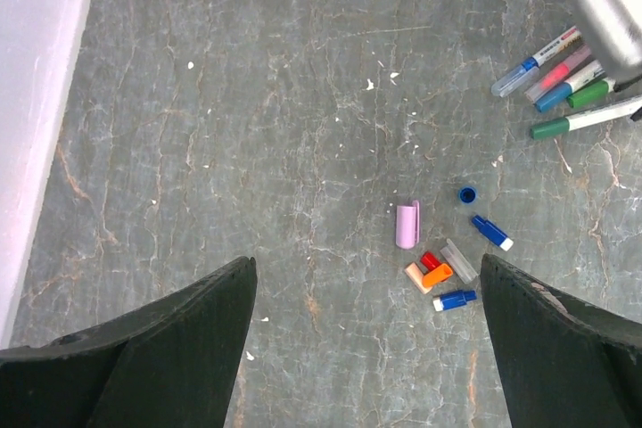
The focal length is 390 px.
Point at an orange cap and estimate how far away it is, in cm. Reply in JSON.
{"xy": [440, 274], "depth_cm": 35.4}
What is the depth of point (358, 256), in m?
0.39
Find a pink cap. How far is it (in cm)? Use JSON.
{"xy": [408, 216], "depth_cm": 35.5}
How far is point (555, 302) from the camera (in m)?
0.10
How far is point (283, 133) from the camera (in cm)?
39.8
